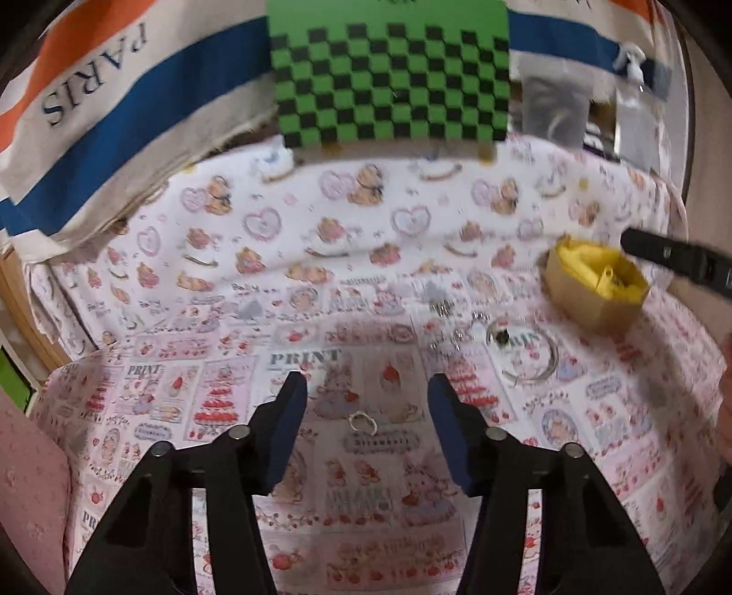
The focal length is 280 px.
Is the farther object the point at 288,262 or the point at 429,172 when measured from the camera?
the point at 288,262

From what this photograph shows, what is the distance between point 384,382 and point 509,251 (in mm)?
200

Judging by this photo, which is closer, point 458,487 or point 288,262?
point 458,487

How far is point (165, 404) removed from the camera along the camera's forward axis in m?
0.17

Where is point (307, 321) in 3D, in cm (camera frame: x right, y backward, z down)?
(-4.8, -23.4, 1.4)

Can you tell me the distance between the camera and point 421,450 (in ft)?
0.47

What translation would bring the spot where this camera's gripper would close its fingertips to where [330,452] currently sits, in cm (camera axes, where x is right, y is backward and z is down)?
(-1.9, -1.3, 4.9)

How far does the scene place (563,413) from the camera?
0.477 feet

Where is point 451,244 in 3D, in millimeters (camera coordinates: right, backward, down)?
(85, -260, -59)

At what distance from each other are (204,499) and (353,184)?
0.25 metres

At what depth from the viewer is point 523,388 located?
0.17 metres

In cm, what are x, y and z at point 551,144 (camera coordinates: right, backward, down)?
(18.6, -19.8, -16.0)

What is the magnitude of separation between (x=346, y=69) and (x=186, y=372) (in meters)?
0.26

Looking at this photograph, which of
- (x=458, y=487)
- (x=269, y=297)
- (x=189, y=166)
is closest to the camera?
(x=458, y=487)

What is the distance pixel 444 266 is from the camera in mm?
282

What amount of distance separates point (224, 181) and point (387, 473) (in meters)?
0.25

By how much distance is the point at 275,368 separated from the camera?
0.633 ft

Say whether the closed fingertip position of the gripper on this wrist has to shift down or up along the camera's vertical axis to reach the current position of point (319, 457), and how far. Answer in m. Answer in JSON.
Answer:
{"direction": "down", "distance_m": 0.052}

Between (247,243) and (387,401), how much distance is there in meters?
0.18

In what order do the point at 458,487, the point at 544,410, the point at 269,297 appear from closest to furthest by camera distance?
the point at 458,487, the point at 544,410, the point at 269,297

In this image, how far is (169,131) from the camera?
0.16 metres

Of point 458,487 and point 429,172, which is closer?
point 458,487

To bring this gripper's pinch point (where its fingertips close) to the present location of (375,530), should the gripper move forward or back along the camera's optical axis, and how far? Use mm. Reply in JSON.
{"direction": "back", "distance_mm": 23}

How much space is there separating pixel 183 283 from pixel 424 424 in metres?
0.28

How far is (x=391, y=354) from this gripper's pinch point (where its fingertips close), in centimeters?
7.3

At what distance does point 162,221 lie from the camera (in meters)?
0.21

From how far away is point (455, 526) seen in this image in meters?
0.10
